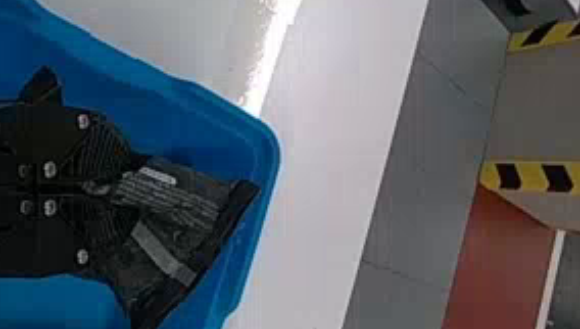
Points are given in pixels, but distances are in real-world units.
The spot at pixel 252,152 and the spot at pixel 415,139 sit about 5 feet from each other.
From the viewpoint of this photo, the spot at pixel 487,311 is 7 feet away.
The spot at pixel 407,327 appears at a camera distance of 5 feet.
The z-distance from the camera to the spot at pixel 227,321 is 1 foot.
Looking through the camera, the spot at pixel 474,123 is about 6 feet away.
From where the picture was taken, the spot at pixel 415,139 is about 5 feet away.
